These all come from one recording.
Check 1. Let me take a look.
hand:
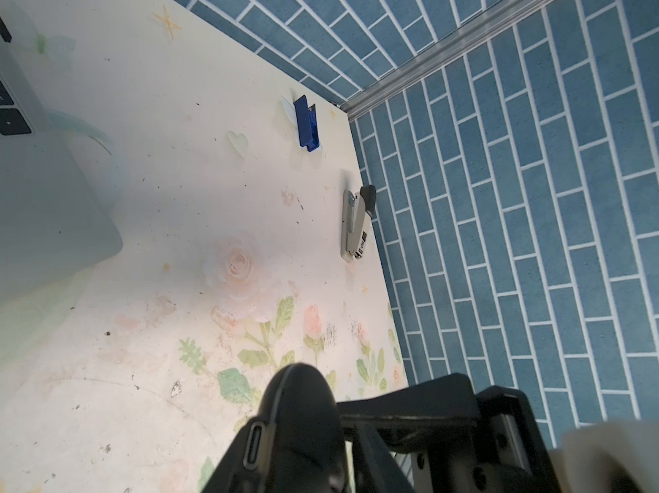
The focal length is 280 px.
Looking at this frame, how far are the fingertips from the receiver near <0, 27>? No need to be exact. 33 centimeters
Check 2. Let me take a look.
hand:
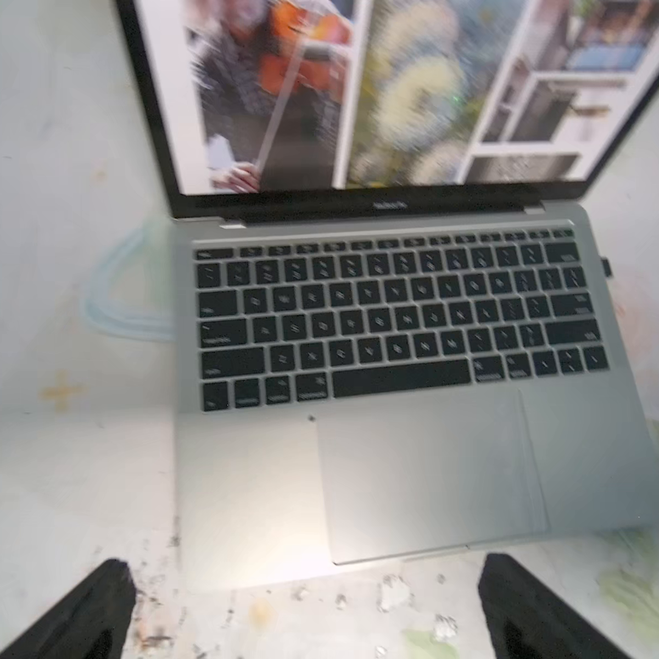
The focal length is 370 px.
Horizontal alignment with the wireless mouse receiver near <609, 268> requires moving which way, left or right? right
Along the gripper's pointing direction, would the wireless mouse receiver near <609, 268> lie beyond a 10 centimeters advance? yes
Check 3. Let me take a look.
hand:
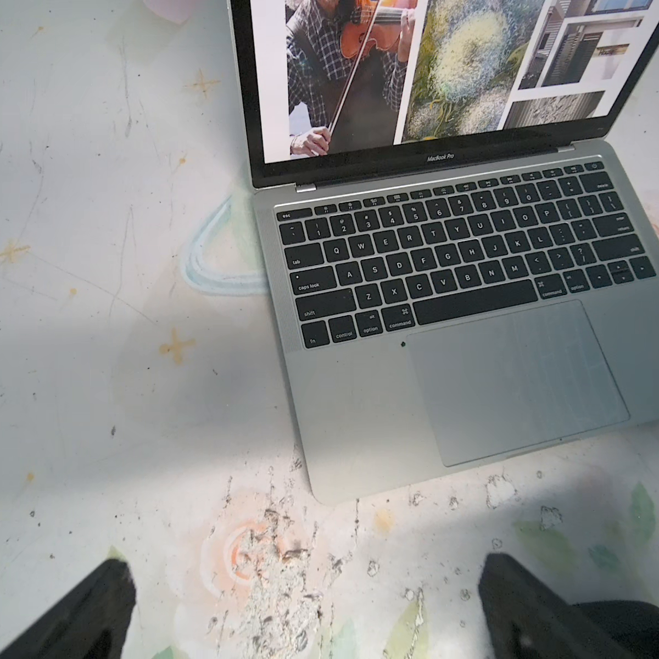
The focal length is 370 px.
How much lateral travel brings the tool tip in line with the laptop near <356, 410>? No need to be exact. right: 3 centimeters
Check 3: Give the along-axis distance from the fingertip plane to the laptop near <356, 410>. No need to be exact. 14 centimeters
